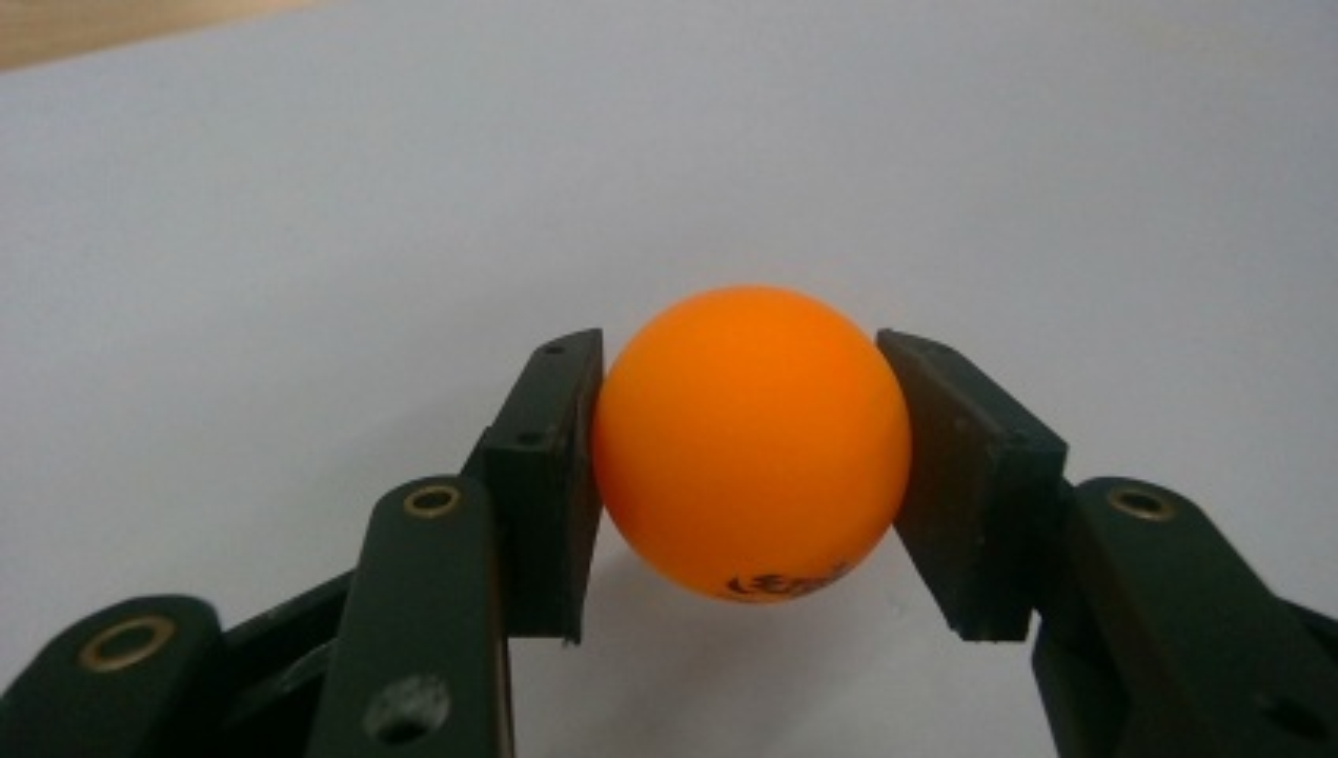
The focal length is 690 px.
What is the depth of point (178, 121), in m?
0.19
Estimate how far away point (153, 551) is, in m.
0.12
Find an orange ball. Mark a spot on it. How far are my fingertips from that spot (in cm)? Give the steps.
Where the fingertips would meet: at (730, 391), depth ≈ 11.2 cm
Orange ball: at (749, 440), depth ≈ 7.9 cm
Ahead = object depth − fingertip depth = 7.9 − 11.2 = -3.3 cm
Right of the fingertips ≈ -0.1 cm
Down from the fingertips ≈ 0.5 cm
Total distance = √(ahead² + right² + down²) = √((-3.3)² + (-0.1)² + 0.5²) = 3.3 cm
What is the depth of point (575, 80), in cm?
21.9
